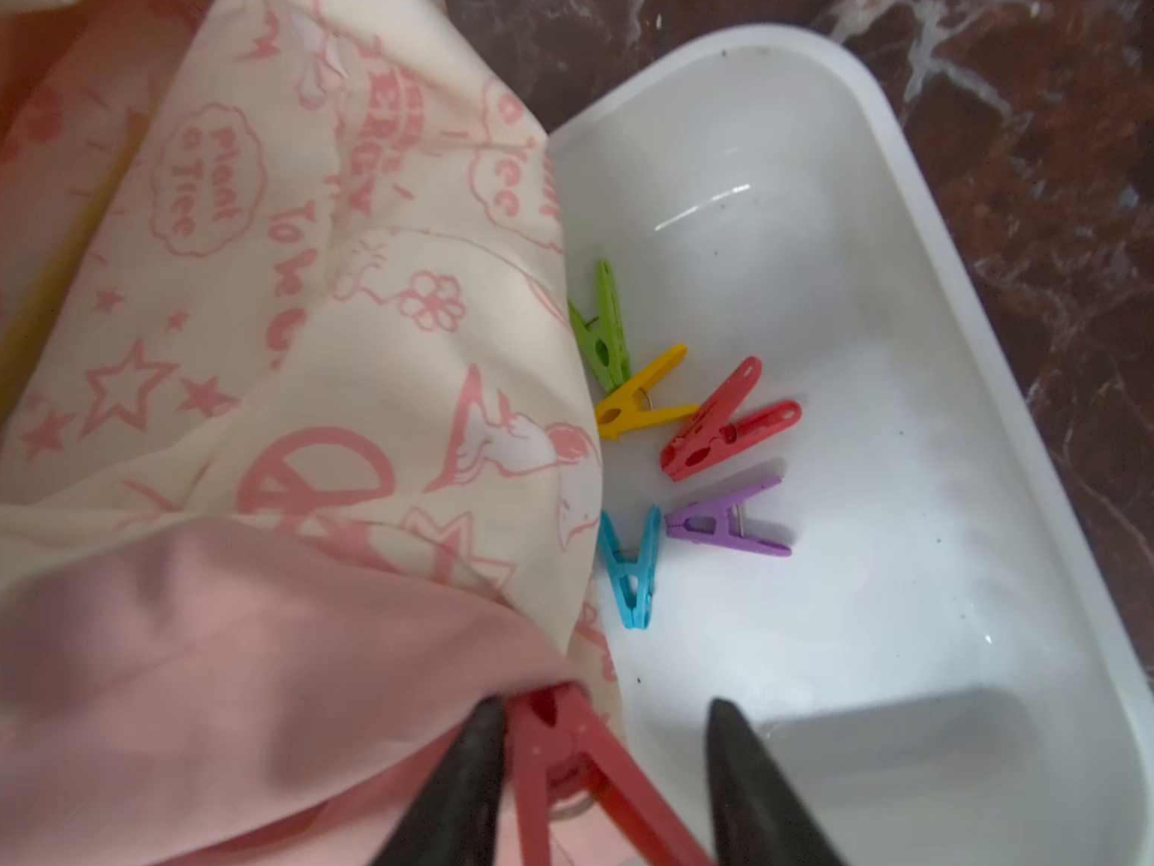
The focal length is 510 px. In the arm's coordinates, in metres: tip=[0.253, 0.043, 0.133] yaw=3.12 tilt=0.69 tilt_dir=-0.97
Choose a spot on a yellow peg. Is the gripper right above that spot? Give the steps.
Yellow peg: at (624, 415)
Going straight down, the gripper lands at: (603, 720)
Offset right in the image ≈ -0.043 m, after correcting for the viewing angle (in raw pixels, the point is right of the landing spot)
Offset up in the image ≈ 0.067 m
Image right, in the arm's axes = (cos(yaw), sin(yaw)) = (cos(3.12), sin(3.12)) = (-1.000, 0.022)
Image up, in the arm's axes = (-sin(yaw), cos(yaw)) = (-0.022, -1.000)
Move = offset right × image right + offset up × image up = -0.043 × (-1.000, 0.022) + 0.067 × (-0.022, -1.000) = (0.042, -0.068) m
Target = tip + move = (0.253, 0.043) + (0.042, -0.068) = (0.295, -0.025) m
Distance to move = √(0.042² + (-0.068)²) = 0.080 m
Lined up (within 0.02 m)? 0.080 ≥ 0.02, so no
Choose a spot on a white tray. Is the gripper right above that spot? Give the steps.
White tray: at (925, 659)
Going straight down, the gripper lands at: (603, 720)
Offset right in the image ≈ 0.065 m
Offset up in the image ≈ -0.017 m, after correcting for the viewing angle (in raw pixels, the point is above the landing spot)
Image right, in the arm's axes = (cos(yaw), sin(yaw)) = (cos(3.12), sin(3.12)) = (-1.000, 0.022)
Image up, in the arm's axes = (-sin(yaw), cos(yaw)) = (-0.022, -1.000)
Move = offset right × image right + offset up × image up = 0.065 × (-1.000, 0.022) + (-0.017) × (-0.022, -1.000) = (-0.065, 0.018) m
Target = tip + move = (0.253, 0.043) + (-0.065, 0.018) = (0.188, 0.061) m
Distance to move = √((-0.065)² + 0.018²) = 0.067 m
Lined up (within 0.02 m)? 0.067 ≥ 0.02, so no
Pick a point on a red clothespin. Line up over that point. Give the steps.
Red clothespin: at (714, 437)
Going straight down, the gripper lands at: (603, 720)
Offset right in the image ≈ -0.004 m
Offset up in the image ≈ 0.057 m
Image right, in the arm's axes = (cos(yaw), sin(yaw)) = (cos(3.12), sin(3.12)) = (-1.000, 0.022)
Image up, in the arm's axes = (-sin(yaw), cos(yaw)) = (-0.022, -1.000)
Move = offset right × image right + offset up × image up = -0.004 × (-1.000, 0.022) + 0.057 × (-0.022, -1.000) = (0.003, -0.057) m
Target = tip + move = (0.253, 0.043) + (0.003, -0.057) = (0.256, -0.014) m
Distance to move = √(0.003² + (-0.057)²) = 0.057 m
Lined up to begin with (within 0.02 m)? 0.057 ≥ 0.02, so no
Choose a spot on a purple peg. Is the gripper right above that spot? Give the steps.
Purple peg: at (719, 509)
Going straight down, the gripper lands at: (603, 720)
Offset right in the image ≈ -0.005 m, after correcting for the viewing angle (in raw pixels, the point is right of the landing spot)
Offset up in the image ≈ 0.031 m
Image right, in the arm's axes = (cos(yaw), sin(yaw)) = (cos(3.12), sin(3.12)) = (-1.000, 0.022)
Image up, in the arm's axes = (-sin(yaw), cos(yaw)) = (-0.022, -1.000)
Move = offset right × image right + offset up × image up = -0.005 × (-1.000, 0.022) + 0.031 × (-0.022, -1.000) = (0.004, -0.031) m
Target = tip + move = (0.253, 0.043) + (0.004, -0.031) = (0.257, 0.012) m
Distance to move = √(0.004² + (-0.031)²) = 0.031 m
Lined up (within 0.02 m)? 0.031 ≥ 0.02, so no
